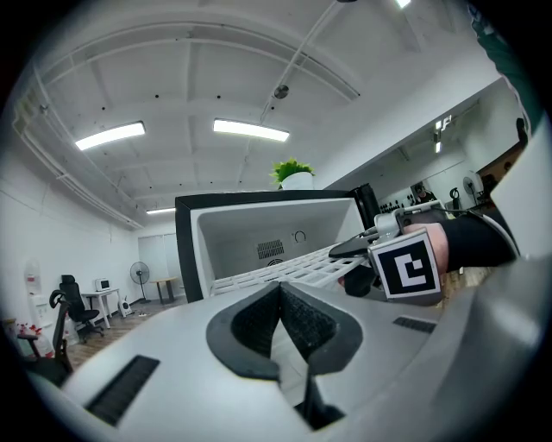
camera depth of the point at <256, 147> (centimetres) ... 308.8
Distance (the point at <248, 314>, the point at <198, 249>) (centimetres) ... 12.2
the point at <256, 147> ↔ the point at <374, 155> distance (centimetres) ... 267.3
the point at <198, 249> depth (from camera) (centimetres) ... 15.3
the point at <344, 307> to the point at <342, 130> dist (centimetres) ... 322.4
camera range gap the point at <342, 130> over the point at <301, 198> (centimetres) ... 202.2
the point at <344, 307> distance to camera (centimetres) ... 6.0
